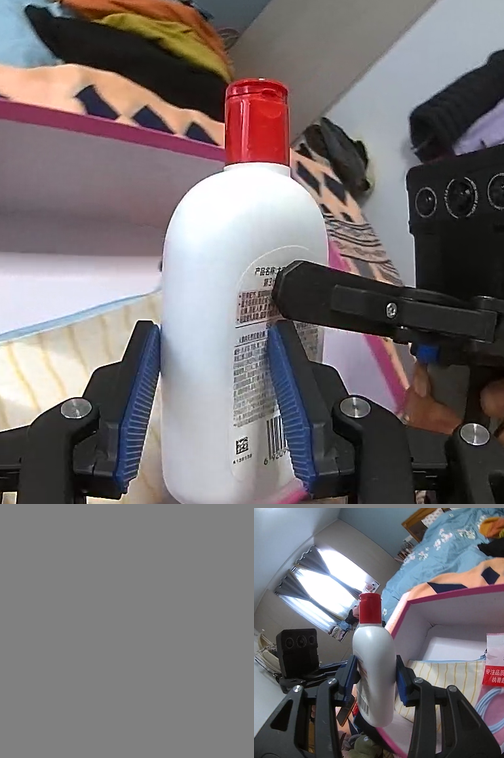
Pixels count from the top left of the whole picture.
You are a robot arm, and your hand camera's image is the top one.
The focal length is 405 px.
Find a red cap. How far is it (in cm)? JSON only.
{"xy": [257, 122], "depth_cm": 12.8}
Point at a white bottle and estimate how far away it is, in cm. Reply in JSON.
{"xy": [244, 326], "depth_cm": 11.7}
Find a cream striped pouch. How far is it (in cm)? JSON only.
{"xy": [57, 358], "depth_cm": 21.6}
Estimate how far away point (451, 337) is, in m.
0.114
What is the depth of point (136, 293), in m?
0.309
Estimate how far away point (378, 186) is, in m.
1.707
